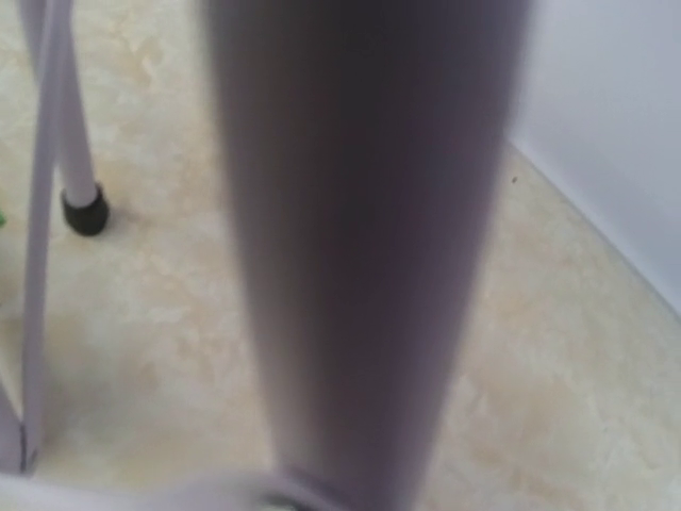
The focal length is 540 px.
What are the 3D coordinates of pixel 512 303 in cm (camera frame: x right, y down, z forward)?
(10.2, 2.8, 30.4)

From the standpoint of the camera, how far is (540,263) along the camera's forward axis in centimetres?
33.5

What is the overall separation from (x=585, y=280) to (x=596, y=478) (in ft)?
0.454

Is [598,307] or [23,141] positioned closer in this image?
[23,141]

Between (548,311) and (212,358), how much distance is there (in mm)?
203

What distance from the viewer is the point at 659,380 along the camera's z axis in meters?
0.321

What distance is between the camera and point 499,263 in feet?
1.046

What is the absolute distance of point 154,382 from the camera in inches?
7.87

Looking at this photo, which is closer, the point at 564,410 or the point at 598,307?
the point at 564,410

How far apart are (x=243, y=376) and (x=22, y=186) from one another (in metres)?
0.130

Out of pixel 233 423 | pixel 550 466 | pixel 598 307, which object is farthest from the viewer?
pixel 598 307

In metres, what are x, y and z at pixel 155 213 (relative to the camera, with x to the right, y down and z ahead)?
(-0.083, -0.020, 0.243)

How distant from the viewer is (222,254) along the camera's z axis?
24.5 cm

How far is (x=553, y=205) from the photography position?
0.379 metres

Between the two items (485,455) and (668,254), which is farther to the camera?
(668,254)

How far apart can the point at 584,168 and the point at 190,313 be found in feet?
1.087

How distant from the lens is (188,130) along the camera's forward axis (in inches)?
11.02

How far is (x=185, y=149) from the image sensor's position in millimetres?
272

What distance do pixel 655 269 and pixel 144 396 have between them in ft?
1.280

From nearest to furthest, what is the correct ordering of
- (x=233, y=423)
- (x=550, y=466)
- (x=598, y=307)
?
(x=233, y=423), (x=550, y=466), (x=598, y=307)

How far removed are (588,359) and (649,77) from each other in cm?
20.6

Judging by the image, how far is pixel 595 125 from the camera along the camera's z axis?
0.386m

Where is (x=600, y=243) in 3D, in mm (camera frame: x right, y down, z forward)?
(197, -9, 379)
